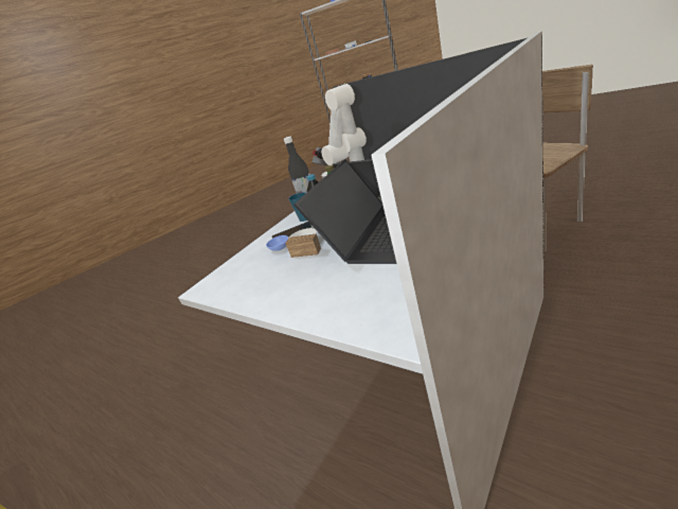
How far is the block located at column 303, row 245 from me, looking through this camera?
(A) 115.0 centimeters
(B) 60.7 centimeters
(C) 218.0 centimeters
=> A
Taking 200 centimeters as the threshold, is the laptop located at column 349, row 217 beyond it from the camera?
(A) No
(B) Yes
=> A
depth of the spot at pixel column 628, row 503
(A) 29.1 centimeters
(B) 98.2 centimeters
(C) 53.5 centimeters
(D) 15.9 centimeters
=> B
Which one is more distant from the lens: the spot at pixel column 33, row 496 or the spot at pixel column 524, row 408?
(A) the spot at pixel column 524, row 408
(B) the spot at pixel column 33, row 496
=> B
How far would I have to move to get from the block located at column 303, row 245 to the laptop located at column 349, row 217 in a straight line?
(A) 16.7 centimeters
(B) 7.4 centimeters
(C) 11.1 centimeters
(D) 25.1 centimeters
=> A
